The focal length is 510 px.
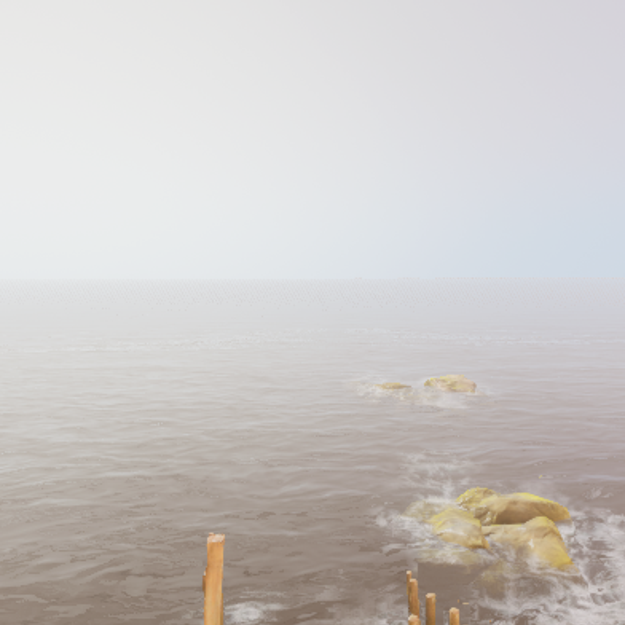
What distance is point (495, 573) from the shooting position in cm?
1805

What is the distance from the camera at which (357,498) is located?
86.5 ft

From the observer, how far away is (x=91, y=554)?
22.7 metres

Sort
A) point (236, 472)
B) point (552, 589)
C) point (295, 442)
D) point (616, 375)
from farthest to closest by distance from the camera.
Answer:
point (616, 375), point (295, 442), point (236, 472), point (552, 589)

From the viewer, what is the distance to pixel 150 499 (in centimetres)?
2757

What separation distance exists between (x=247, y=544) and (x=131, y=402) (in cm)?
2860

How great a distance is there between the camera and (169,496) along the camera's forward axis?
27834 millimetres

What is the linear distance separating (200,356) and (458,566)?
192ft

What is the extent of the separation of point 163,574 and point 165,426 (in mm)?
20197

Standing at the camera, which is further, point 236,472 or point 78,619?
point 236,472

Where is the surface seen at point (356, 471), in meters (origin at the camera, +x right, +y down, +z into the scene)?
(2.71, 9.10, 29.87)

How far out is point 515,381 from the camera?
51.7m

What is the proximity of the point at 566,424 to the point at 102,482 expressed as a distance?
30869mm

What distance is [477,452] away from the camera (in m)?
32.0

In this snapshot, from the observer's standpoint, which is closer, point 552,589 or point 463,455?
point 552,589

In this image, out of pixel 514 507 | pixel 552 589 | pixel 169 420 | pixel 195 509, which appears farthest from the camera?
pixel 169 420

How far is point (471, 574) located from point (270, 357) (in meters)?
53.9

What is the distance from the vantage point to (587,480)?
26.8m

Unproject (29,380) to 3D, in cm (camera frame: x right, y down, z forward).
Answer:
(-2947, 709, 5951)

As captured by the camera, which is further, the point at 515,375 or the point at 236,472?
the point at 515,375

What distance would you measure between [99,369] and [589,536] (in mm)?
57331

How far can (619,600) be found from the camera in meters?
17.1

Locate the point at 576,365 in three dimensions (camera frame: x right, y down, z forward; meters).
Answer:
(32.58, 6.77, 59.57)
